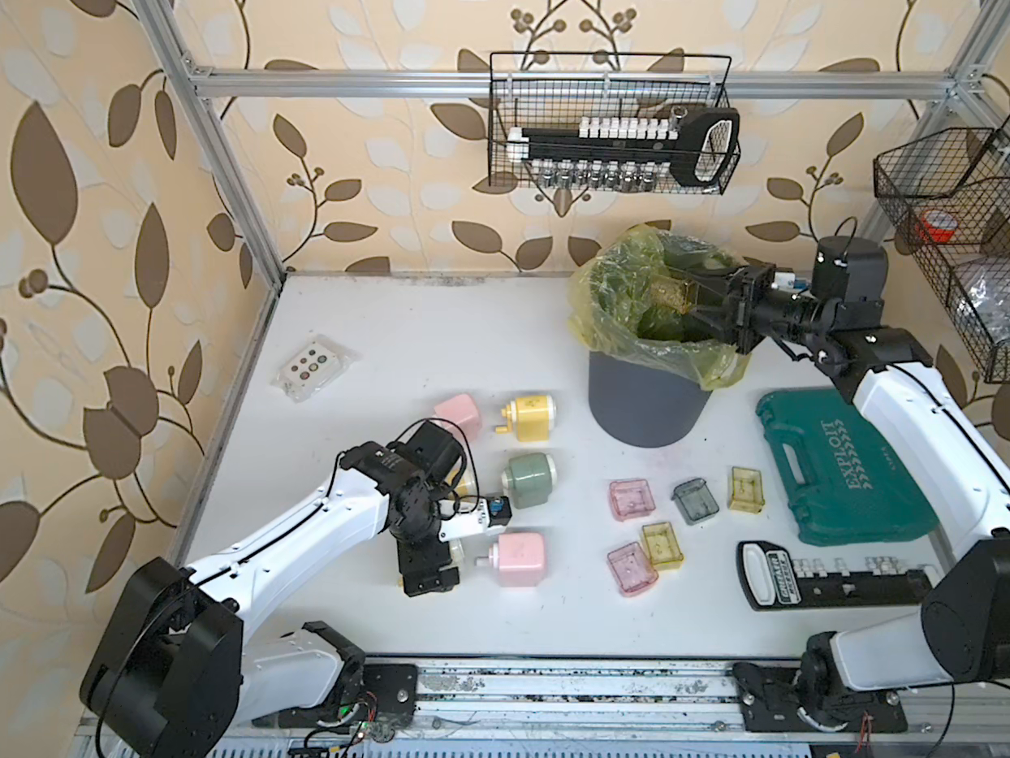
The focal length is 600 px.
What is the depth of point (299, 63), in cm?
93.1
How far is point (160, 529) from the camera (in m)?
0.903
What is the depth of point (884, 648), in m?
0.577
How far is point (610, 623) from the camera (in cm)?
82.1
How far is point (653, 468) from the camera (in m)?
0.960
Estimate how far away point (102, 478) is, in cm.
77.6
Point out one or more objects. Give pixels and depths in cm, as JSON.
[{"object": "aluminium base rail", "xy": [500, 699], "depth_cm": 76.7}, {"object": "socket set in basket", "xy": [700, 147], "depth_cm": 85.0}, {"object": "grey trash bin", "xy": [635, 406], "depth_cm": 100.9}, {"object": "white button box in bag", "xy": [316, 361], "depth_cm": 105.1}, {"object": "clear plastic bag in basket", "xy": [1002, 303], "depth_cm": 71.2}, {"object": "red tape roll", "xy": [936, 227], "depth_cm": 81.9}]
